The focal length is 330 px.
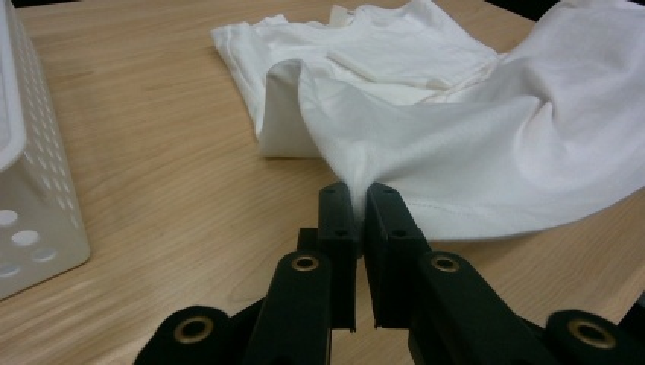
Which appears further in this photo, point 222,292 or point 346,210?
point 222,292

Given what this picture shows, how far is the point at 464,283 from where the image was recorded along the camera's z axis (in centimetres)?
6.3

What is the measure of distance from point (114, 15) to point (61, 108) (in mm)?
188

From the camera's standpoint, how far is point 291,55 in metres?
0.351

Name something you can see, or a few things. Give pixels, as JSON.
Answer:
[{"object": "cloth", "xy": [425, 143]}]

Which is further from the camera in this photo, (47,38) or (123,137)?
(47,38)

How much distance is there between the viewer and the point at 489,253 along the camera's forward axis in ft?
0.680

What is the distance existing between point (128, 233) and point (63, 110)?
5.98 inches

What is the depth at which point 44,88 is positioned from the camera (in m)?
0.262

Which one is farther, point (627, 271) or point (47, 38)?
point (47, 38)

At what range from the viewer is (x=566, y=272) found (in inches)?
7.94

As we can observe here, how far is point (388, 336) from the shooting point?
17.0 centimetres

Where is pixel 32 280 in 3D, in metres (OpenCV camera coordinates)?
(-0.148, 0.050, 0.168)

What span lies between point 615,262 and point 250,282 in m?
0.229

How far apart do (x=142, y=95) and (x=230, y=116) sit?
0.086 m

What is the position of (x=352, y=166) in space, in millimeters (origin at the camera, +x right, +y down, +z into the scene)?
(11, -6, 125)

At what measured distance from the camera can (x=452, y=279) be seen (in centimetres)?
6.5

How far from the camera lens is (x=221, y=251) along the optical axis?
0.644 ft
